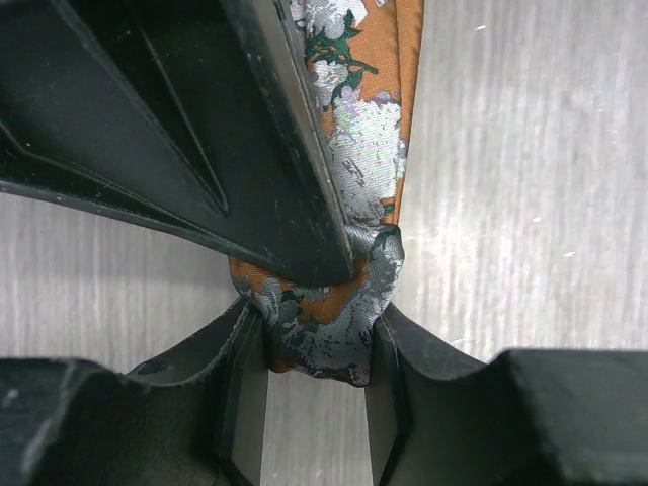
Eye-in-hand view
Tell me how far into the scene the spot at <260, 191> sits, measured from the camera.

8.3 cm

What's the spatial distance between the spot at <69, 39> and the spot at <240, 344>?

6.5 cm

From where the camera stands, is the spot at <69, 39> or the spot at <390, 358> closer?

the spot at <69, 39>

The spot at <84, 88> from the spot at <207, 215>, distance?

3.2 cm

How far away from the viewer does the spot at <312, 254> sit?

9.6 cm

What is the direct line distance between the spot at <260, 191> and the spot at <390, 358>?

4.5 cm

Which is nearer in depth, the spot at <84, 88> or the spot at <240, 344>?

the spot at <84, 88>

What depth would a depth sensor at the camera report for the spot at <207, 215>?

8.7 cm

